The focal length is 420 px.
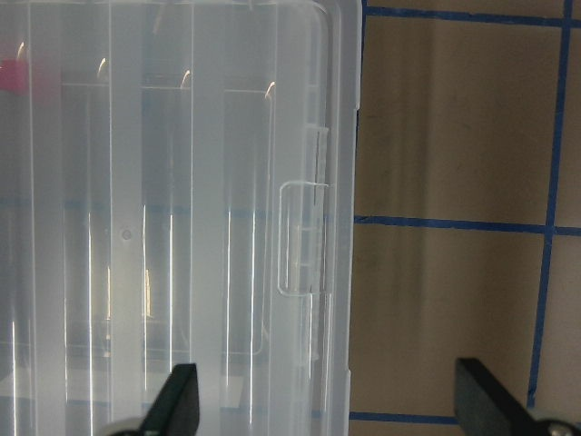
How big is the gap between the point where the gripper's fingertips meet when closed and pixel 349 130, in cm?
19.6

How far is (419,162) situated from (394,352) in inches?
9.00

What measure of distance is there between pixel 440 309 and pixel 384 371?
3.95 inches

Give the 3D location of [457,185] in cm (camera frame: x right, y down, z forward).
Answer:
(19.3, -3.8, 49.3)

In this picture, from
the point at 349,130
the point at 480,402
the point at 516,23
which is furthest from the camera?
the point at 516,23

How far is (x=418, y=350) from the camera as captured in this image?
506 millimetres

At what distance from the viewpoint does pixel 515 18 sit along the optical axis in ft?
1.57

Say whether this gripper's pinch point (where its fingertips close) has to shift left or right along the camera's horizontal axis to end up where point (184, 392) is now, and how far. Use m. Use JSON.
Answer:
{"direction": "left", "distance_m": 0.044}

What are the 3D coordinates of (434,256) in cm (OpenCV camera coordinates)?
(16.7, 4.5, 49.8)

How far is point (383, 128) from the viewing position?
487 millimetres

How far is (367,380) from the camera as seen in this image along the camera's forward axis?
0.51 metres

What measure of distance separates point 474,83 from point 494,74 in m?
0.03

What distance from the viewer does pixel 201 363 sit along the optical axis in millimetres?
459

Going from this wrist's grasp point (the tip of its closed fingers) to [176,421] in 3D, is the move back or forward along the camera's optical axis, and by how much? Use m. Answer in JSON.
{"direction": "back", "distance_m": 0.041}

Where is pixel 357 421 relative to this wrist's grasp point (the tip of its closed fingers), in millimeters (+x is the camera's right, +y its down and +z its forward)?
(67, 190, 352)

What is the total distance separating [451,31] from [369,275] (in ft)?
0.97

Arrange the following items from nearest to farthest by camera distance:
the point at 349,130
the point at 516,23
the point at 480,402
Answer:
the point at 480,402 < the point at 349,130 < the point at 516,23

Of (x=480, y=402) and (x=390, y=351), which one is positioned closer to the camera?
(x=480, y=402)

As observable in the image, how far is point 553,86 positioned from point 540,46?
0.157 feet

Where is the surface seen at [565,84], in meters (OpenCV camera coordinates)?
(0.315, -0.155, 0.485)

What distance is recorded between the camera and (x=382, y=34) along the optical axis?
480mm

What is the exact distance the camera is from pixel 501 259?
49.9 centimetres

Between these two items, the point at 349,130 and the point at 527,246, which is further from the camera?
the point at 527,246

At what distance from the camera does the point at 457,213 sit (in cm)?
49.5

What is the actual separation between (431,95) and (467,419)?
41.9cm

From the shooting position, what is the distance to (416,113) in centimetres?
48.6
